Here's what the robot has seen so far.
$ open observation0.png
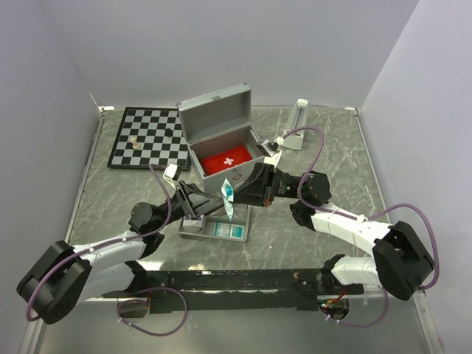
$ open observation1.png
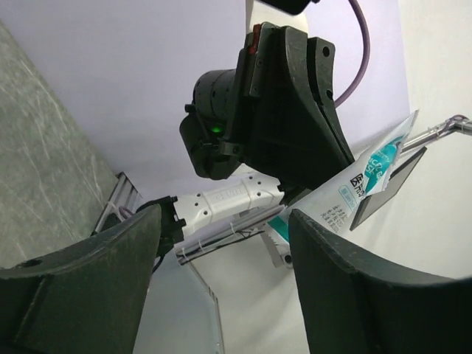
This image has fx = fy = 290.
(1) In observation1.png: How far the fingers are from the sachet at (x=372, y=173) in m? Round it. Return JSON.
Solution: {"value_m": 0.08}
